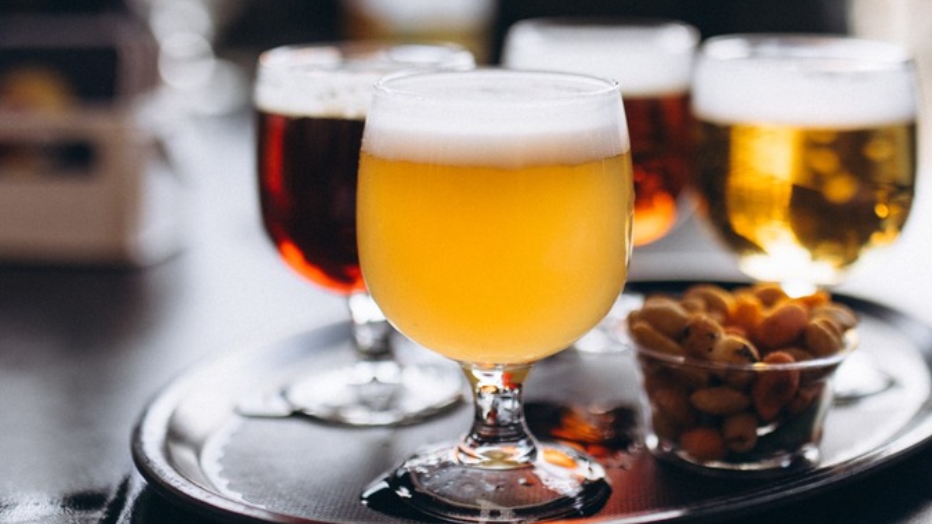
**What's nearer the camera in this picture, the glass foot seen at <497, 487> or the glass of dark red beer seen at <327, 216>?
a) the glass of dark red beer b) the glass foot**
b

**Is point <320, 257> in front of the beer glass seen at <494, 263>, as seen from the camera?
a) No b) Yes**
a

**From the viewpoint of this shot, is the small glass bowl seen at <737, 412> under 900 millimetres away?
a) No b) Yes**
b

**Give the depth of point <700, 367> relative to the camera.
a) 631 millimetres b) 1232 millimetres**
a

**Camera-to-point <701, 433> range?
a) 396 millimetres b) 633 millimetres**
b

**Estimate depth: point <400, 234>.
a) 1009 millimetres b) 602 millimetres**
b

